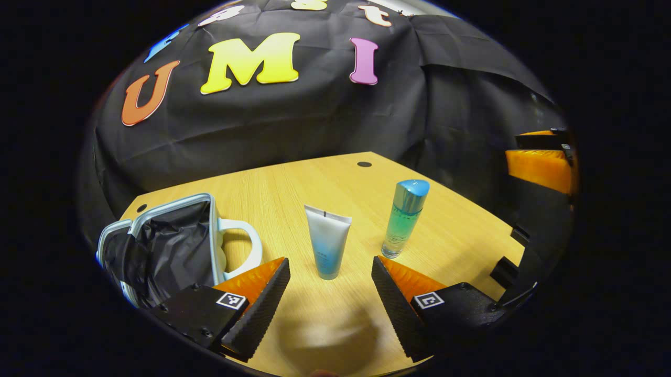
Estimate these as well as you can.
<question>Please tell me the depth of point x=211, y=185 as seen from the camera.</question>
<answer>It's 414 millimeters away.</answer>
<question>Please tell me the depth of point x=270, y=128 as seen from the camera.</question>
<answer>It's 492 millimeters away.</answer>
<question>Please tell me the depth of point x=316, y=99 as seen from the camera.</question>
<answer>It's 503 millimeters away.</answer>
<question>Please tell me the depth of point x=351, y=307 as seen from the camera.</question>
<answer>It's 158 millimeters away.</answer>
